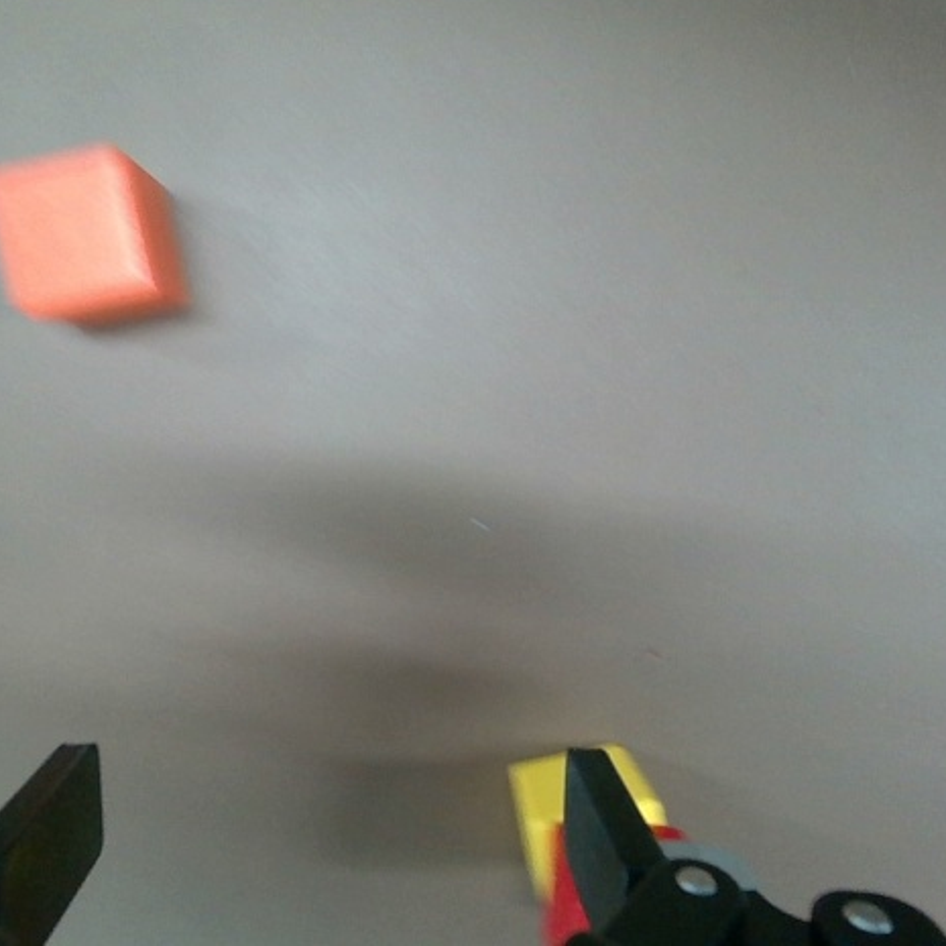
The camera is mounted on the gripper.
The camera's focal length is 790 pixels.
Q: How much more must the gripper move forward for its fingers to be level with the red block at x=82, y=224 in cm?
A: 12.2 centimeters forward.
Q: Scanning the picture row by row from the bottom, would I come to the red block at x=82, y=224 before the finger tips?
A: No.
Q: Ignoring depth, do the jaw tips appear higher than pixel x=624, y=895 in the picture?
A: Yes.
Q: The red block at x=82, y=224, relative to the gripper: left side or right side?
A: left
